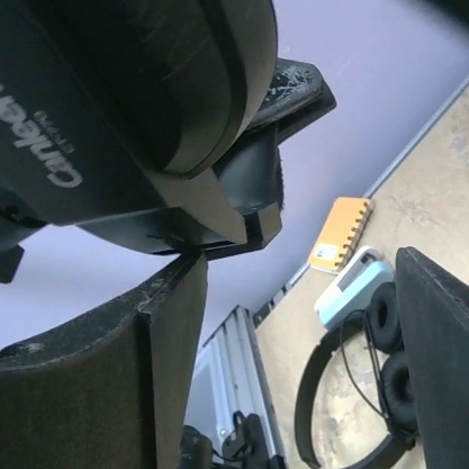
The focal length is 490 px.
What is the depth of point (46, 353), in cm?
7.1
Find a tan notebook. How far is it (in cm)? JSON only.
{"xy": [348, 218], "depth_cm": 66.0}
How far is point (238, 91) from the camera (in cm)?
9.1
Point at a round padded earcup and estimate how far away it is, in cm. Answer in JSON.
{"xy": [381, 310], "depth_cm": 47.8}
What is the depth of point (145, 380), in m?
0.093
